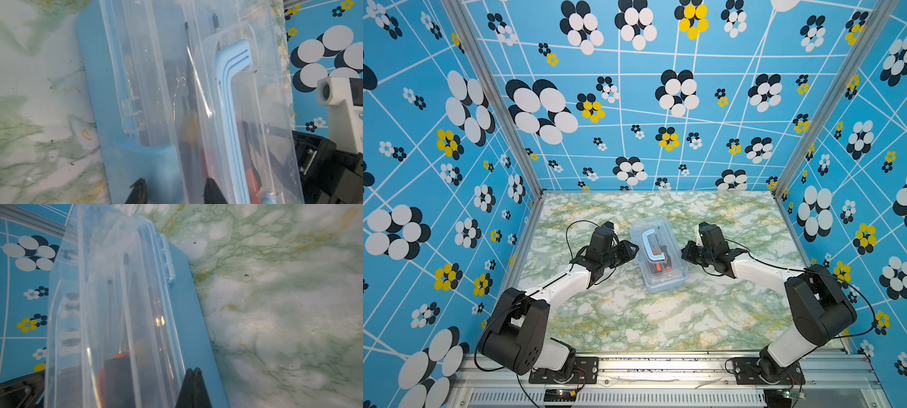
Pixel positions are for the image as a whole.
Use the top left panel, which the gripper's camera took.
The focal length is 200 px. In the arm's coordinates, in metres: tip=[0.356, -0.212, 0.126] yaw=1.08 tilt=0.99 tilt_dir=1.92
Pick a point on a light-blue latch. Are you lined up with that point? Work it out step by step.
Light-blue latch: at (161, 165)
Spot straight below the gripper: (173, 189)
Offset right in the picture ≈ -0.006 m
Offset up in the picture ≈ 0.011 m
Picture right, in the arm's axes = (cos(yaw), sin(yaw)) = (cos(1.08), sin(1.08)) = (0.471, 0.882)
Picture up, in the arm's axes = (-sin(yaw), cos(yaw)) = (-0.882, 0.471)
Move = offset right * picture right + offset up * picture up = -0.006 * (0.471, 0.882) + 0.011 * (-0.882, 0.471) = (-0.013, 0.000) m
Target = tip + move = (0.356, -0.212) + (-0.013, 0.000) = (0.343, -0.212) m
Distance to move = sqrt((-0.013)^2 + 0.000^2) = 0.013 m
Lined up (within 0.02 m)? 0.013 < 0.02, so yes
